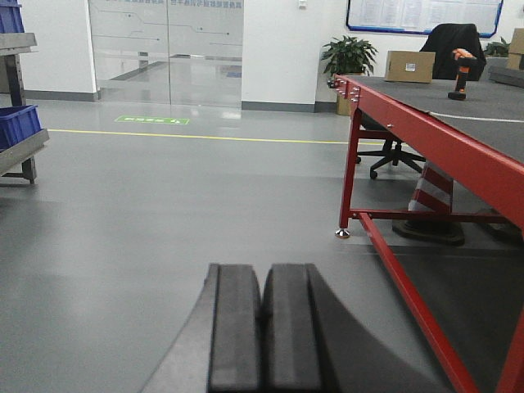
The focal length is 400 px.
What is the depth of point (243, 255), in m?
1.90
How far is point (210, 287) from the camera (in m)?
0.10
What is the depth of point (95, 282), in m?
1.65
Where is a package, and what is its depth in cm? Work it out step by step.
Position in the image: (406, 65)
Edge pixels: (386, 64), (432, 67)
Apparent span = √((432 - 386)² + (67 - 64)²) = 46 px
Actual span ≈ 24.0 cm
Depth = focal length · actual span / apparent span = 400 · 24.0 / 46 = 208.7 cm
